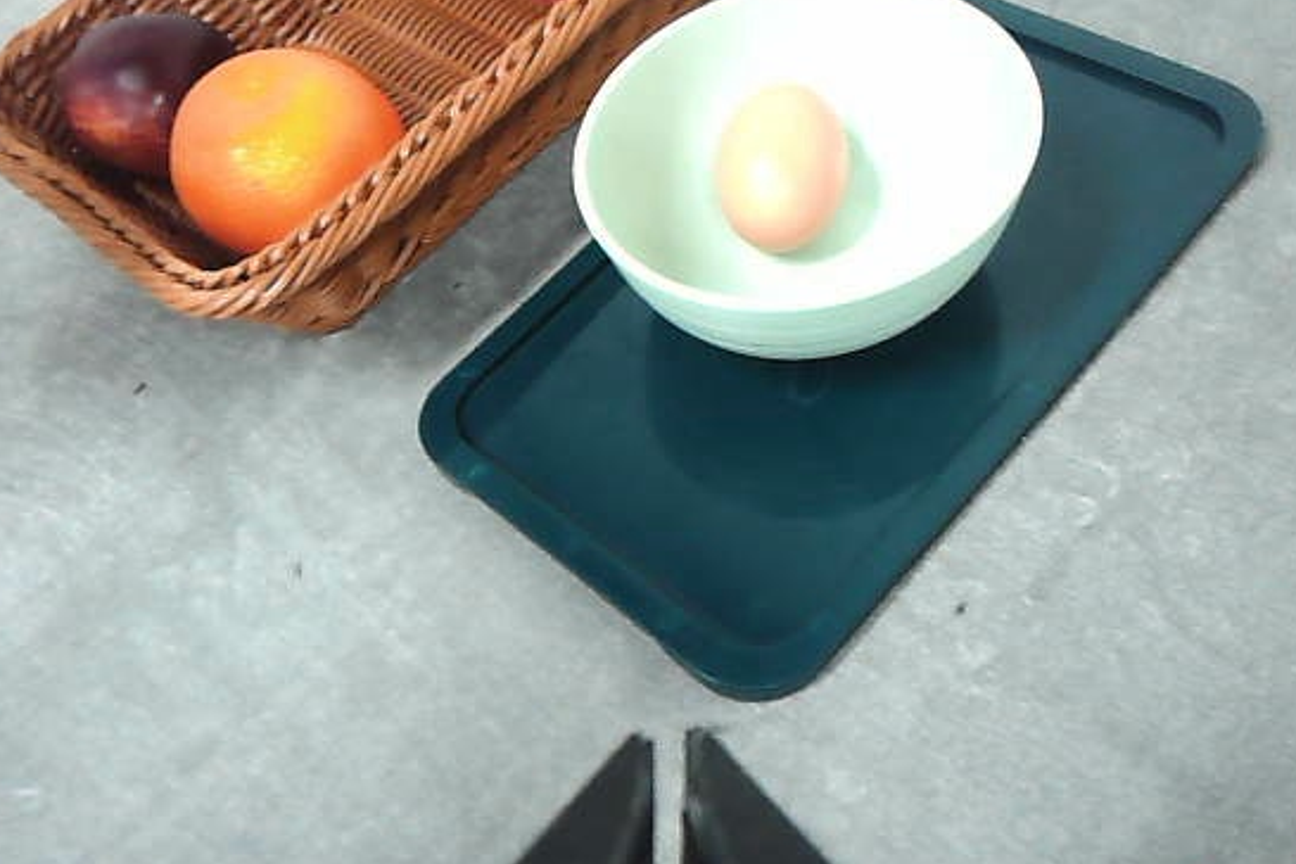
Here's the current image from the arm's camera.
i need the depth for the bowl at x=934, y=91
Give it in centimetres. 34.0 centimetres, roughly.
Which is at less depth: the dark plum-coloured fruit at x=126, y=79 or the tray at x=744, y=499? The tray.
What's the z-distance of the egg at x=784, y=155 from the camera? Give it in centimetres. The camera is 33.9 centimetres from the egg at x=784, y=155.
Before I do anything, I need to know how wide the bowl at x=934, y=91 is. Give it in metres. Around 0.135 metres across.
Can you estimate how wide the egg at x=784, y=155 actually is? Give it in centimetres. Probably around 4.5 centimetres.
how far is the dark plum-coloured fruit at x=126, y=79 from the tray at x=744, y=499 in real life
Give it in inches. I'd say 10.4 inches.
